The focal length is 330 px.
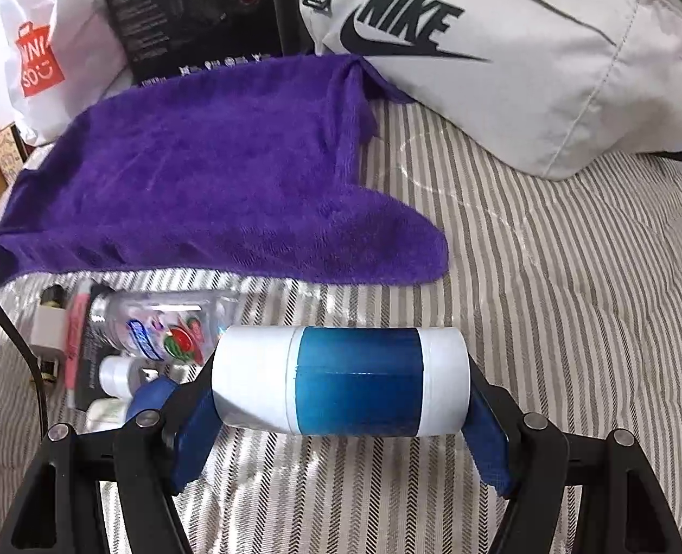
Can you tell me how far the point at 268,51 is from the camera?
30.7 cm

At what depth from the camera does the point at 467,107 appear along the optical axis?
7.90 inches

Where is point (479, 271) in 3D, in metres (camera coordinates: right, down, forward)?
(0.076, -0.003, 0.172)

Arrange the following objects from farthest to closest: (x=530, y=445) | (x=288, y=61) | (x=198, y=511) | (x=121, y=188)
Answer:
1. (x=288, y=61)
2. (x=121, y=188)
3. (x=198, y=511)
4. (x=530, y=445)

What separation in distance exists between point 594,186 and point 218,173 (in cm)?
29.2

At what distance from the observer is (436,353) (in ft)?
0.29

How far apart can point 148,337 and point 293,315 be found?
74 millimetres

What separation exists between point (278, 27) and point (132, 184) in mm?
224

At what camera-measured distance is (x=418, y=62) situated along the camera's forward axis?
0.20 metres

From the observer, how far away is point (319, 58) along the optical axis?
249 mm

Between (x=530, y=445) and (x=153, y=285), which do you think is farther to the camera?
(x=153, y=285)

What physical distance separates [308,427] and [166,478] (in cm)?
4.4

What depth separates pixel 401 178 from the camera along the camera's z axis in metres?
0.21

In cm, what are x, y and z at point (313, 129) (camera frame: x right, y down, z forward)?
(-2.1, -11.2, 23.6)

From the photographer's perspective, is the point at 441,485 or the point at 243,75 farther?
the point at 243,75

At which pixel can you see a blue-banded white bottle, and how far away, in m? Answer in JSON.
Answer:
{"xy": [344, 379], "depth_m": 0.087}

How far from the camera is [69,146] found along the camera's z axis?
25.8 cm

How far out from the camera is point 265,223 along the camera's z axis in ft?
0.49
